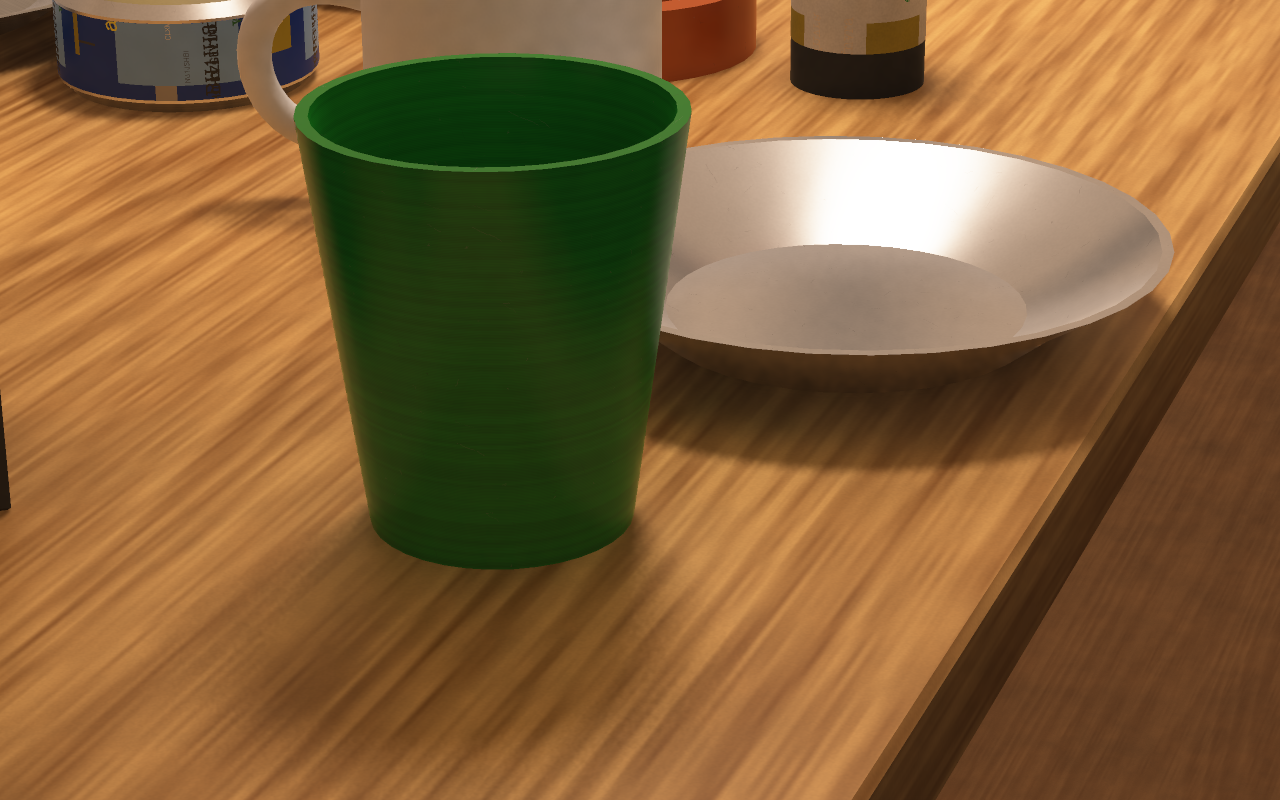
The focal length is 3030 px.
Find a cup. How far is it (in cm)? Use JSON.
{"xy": [496, 292], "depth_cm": 62.2}
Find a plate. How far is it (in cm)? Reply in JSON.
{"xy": [892, 260], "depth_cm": 82.2}
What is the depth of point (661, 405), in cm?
74.0
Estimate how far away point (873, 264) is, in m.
0.820
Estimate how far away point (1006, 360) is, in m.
0.749
